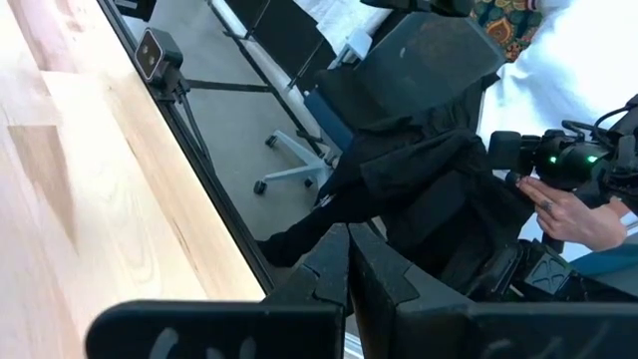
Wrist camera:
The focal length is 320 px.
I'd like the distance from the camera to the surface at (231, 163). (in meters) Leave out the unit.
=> 1.561
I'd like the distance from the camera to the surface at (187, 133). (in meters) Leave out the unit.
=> 0.370
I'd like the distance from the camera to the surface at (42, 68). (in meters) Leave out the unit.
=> 0.309
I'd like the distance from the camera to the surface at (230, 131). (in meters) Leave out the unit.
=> 1.708
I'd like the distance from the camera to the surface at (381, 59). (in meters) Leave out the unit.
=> 1.444
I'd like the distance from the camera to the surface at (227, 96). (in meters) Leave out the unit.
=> 1.893
